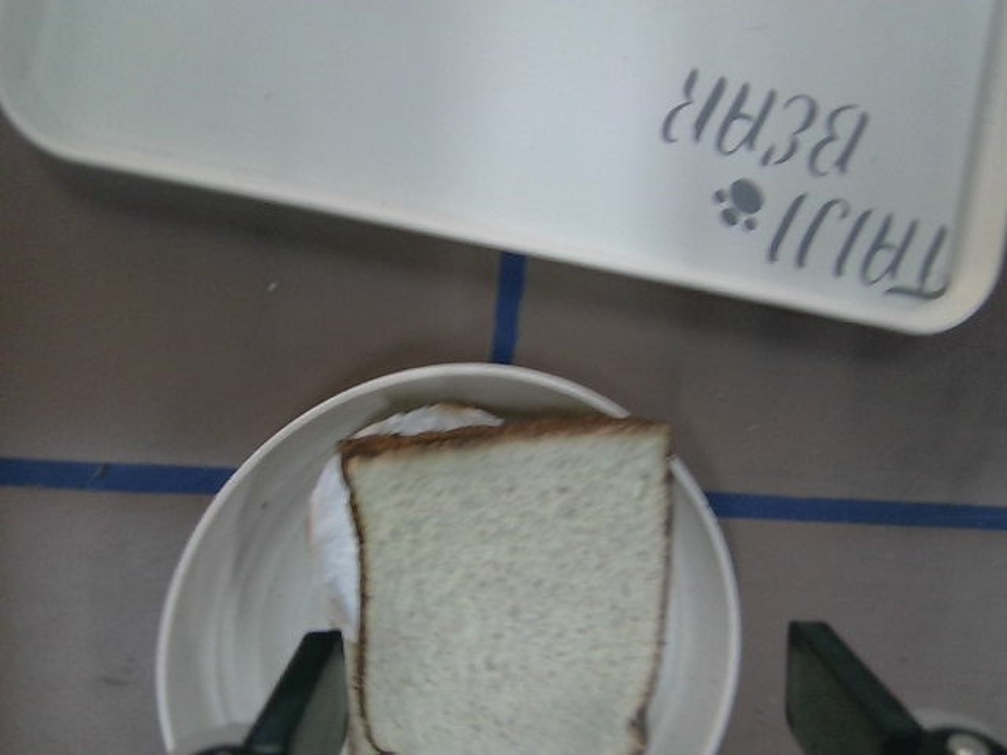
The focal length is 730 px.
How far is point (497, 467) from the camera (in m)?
0.22
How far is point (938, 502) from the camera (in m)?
0.30
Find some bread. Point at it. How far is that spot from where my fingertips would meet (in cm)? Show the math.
Where the fingertips would meet: pixel (562, 646), depth ≈ 16.0 cm
Bread: pixel (515, 538), depth ≈ 22.7 cm
Ahead = object depth − fingertip depth = 22.7 − 16.0 = 6.7 cm
Right of the fingertips ≈ -1.0 cm
Down from the fingertips ≈ -0.8 cm
Distance = √(ahead² + right² + down²) = √(6.7² + (-1.0)² + (-0.8)²) = 6.8 cm
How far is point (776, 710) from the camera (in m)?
0.29
